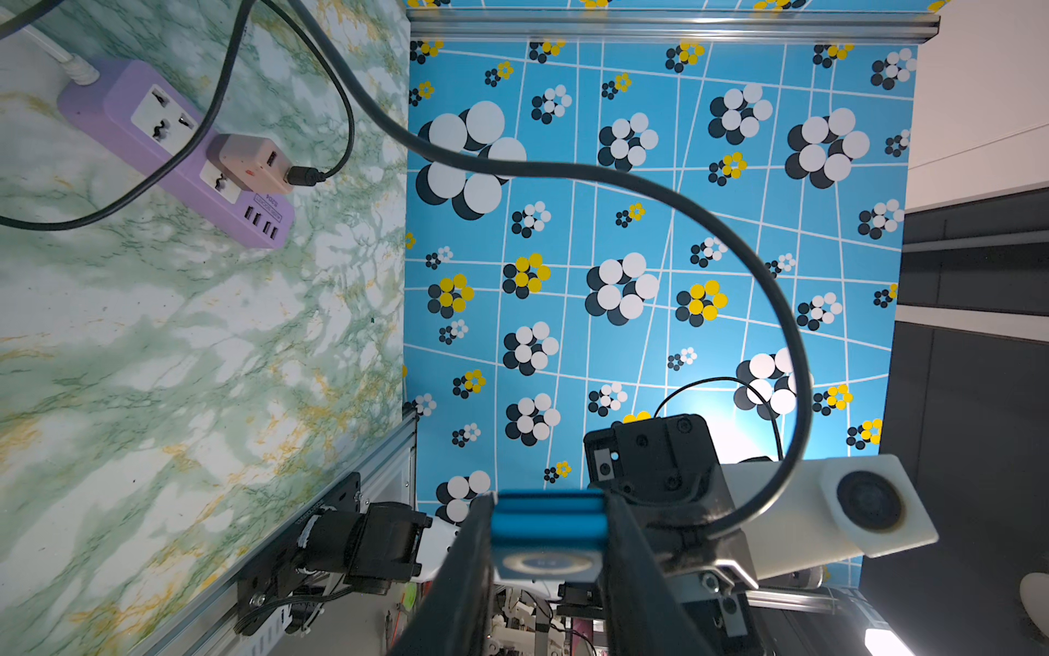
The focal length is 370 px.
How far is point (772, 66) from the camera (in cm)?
69.5
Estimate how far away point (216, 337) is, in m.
0.335
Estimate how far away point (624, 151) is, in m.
0.735
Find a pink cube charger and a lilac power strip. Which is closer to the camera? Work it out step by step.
Pink cube charger: pixel (250, 162), depth ≈ 28.6 cm
Lilac power strip: pixel (166, 149), depth ≈ 25.9 cm
Compare the depths: 25.9 < 28.6
Closer: lilac power strip
